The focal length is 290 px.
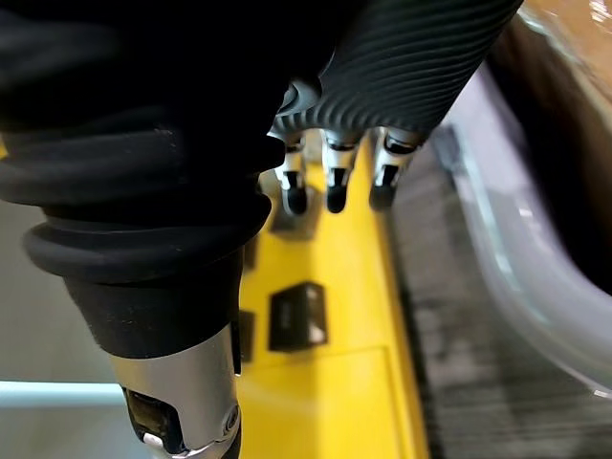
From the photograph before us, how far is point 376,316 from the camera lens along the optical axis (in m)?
0.431

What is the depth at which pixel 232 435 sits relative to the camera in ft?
0.256

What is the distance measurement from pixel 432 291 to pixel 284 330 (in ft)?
0.974

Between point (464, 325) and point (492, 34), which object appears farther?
point (464, 325)

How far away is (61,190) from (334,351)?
0.465m

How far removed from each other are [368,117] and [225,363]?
7.5 centimetres

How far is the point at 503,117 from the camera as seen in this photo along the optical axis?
12.2 centimetres

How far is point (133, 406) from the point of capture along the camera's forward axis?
64 mm

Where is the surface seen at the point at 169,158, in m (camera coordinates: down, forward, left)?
(-0.013, 0.044, 0.020)

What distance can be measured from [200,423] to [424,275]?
0.579m

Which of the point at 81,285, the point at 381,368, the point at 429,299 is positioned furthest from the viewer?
the point at 429,299

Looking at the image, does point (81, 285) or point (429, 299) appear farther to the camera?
point (429, 299)

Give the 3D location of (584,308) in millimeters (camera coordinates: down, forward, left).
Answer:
(23, 102, -102)

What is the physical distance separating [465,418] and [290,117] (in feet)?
1.863

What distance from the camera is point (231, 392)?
7.6cm

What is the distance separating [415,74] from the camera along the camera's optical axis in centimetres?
6.5

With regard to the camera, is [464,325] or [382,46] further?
[464,325]

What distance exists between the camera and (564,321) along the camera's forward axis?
4.09 inches

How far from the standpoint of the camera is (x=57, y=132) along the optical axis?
1.62 inches

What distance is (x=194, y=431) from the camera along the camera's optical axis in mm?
69

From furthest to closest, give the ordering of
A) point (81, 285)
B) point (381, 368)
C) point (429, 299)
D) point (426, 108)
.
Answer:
point (429, 299) > point (381, 368) > point (426, 108) > point (81, 285)

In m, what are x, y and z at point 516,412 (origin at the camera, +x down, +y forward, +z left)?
(0.253, 0.426, -0.323)

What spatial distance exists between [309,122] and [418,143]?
1.95 inches
